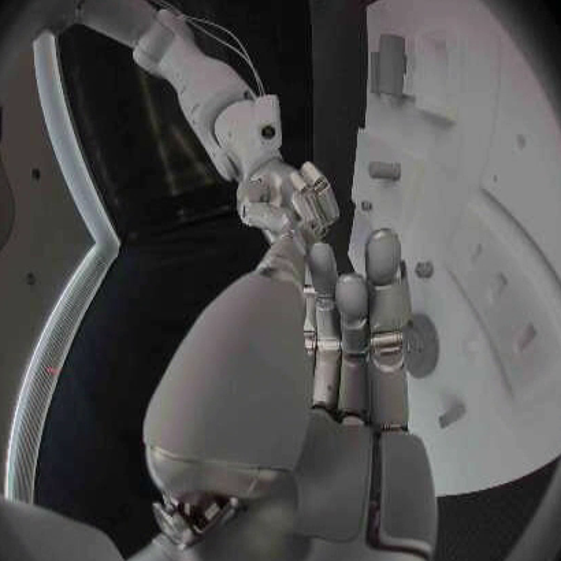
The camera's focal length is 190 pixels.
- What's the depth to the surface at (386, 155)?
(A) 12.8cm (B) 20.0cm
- B
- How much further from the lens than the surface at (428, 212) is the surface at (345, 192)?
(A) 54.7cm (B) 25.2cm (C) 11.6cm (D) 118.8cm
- B
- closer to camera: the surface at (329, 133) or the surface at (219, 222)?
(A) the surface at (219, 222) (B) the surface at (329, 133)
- B
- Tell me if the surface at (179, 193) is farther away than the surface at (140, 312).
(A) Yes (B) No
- A
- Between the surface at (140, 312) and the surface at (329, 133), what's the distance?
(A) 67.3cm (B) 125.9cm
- B
